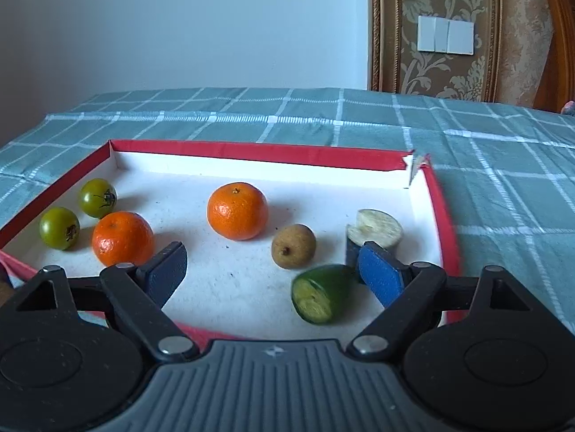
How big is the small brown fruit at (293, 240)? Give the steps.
Physical size ≈ 2.8 cm
Edges: (293, 224), (293, 268)
Size in pixels = 268 - 224 = 44 px
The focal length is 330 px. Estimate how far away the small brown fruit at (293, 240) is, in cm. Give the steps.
Distance from the camera = focal length · physical size / size in pixels = 330 · 2.8 / 44 = 21.0 cm
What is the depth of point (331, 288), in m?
0.163
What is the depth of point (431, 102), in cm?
51.8
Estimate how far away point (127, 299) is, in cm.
7.2
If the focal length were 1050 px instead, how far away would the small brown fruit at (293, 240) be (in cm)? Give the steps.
Distance from the camera = focal length · physical size / size in pixels = 1050 · 2.8 / 44 = 66.8 cm
